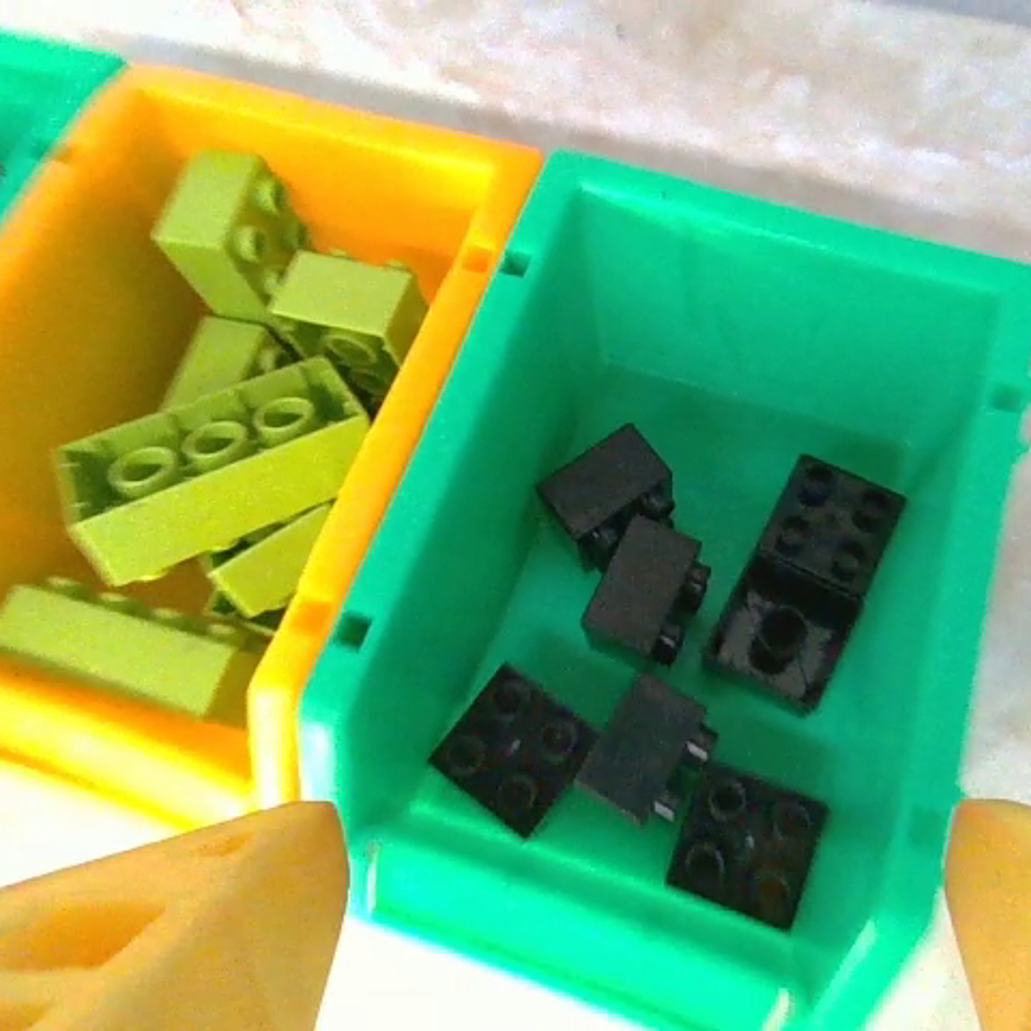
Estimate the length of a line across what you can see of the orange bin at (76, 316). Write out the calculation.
Real span ≈ 17.8 cm
Edge pixels: (40, 768), (300, 97)
Span in the image = √((300 − 40)² + (768 − 97)²) = 720 px
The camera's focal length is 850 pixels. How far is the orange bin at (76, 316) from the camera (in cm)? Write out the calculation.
Distance from the camera = focal length × real span / span in the image = 850 × 17.8 / 720 = 21.0 cm
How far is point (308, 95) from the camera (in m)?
0.320
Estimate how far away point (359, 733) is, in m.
0.166
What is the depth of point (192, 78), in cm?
22.0
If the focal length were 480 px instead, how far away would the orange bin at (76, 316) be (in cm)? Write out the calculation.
Distance from the camera = focal length × real span / span in the image = 480 × 17.8 / 720 = 11.9 cm
